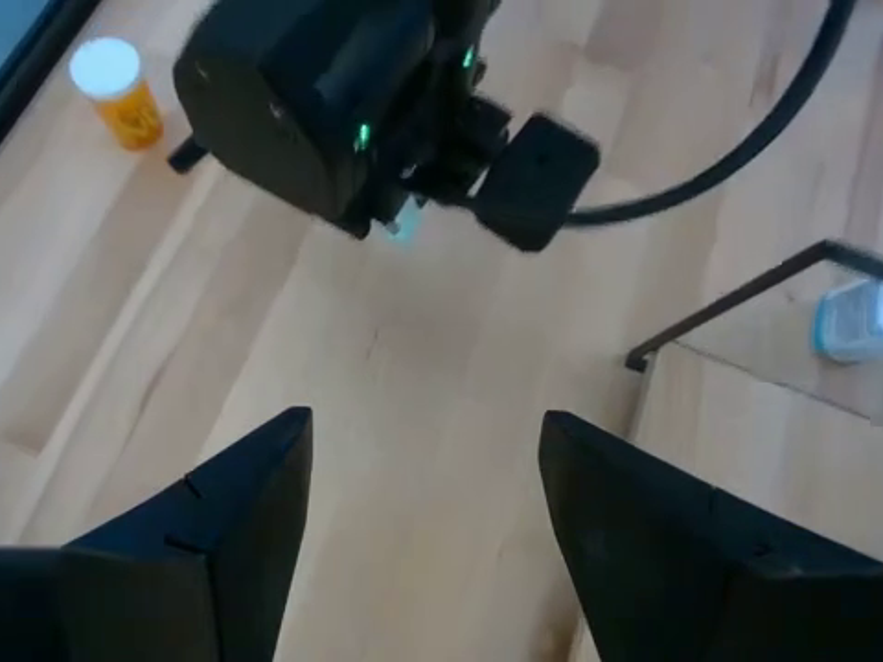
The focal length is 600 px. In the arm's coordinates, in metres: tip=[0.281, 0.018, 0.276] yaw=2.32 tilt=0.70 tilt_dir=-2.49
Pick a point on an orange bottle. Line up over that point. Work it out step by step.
Orange bottle: at (118, 91)
Spot straight below the gripper: (359, 521)
Offset right in the image ≈ -0.164 m
Offset up in the image ≈ 0.267 m
Image right, in the arm's axes = (cos(yaw), sin(yaw)) = (cos(2.32), sin(2.32)) = (-0.681, 0.732)
Image up, in the arm's axes = (-sin(yaw), cos(yaw)) = (-0.732, -0.681)
Move = offset right * image right + offset up * image up = -0.164 * (-0.681, 0.732) + 0.267 * (-0.732, -0.681) = (-0.084, -0.302) m
Target = tip + move = (0.281, 0.018) + (-0.084, -0.302) = (0.197, -0.284) m
Length of the move = sqrt((-0.084)^2 + (-0.302)^2) = 0.313 m
Lined up already (within 0.02 m)? 0.313 >= 0.02, so no
